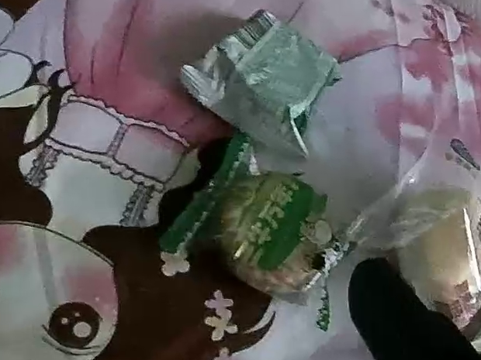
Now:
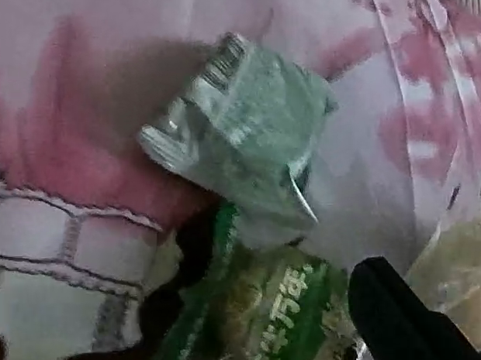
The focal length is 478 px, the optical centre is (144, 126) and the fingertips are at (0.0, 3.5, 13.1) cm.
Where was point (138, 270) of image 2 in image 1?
[164, 171]
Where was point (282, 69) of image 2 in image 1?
[298, 42]
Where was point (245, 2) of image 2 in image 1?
out of view
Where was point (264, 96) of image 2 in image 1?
[279, 57]
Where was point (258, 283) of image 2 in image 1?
[253, 187]
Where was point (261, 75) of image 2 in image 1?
[280, 43]
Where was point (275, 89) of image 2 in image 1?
[289, 54]
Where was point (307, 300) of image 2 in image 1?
[291, 211]
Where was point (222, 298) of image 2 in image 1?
[224, 198]
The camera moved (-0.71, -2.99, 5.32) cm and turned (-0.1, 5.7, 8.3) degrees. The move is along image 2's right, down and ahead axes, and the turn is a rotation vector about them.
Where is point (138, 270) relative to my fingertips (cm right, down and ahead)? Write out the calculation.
Match in image 1: (164, 171)
Lens distortion: small
With the camera's turn undone = (164, 171) rotated by (0.1, -5.7, -8.3) degrees = (123, 170)
Parallax in y = 170 - 270 = -100 px
Pixels from centre = 170 - 126 = 44 px
Depth = (focal length * move down - pixels from centre * move ahead) / parallax = (478 * (-2.99) - 44 * 5.32) / (-100) = (-1429.22 - 234.08) / (-100) = -1663.3 / (-100) = 16.6 cm
Right of the camera ≈ -0.2 cm
Down from the camera ≈ 5.2 cm
From the fingertips = (right, down, depth) - fingertips = (-0.2, 5.2, 16.6) - (0.0, 3.5, 13.1) = (-0.2, 1.7, 3.5) cm
Between the fingers? no
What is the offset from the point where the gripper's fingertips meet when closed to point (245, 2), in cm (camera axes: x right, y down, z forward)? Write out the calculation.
Match in image 1: out of view, so can't triangulate
Estimated depth ≈ 23.1 cm
Right of the camera ≈ 5.1 cm
Down from the camera ≈ -6.2 cm
From the fingertips = (right, down, depth) - fingertips = (5.1, -6.2, 23.1) - (0.0, 3.5, 13.1) = (5.1, -9.7, 10.0) cm
Between the fingers? no
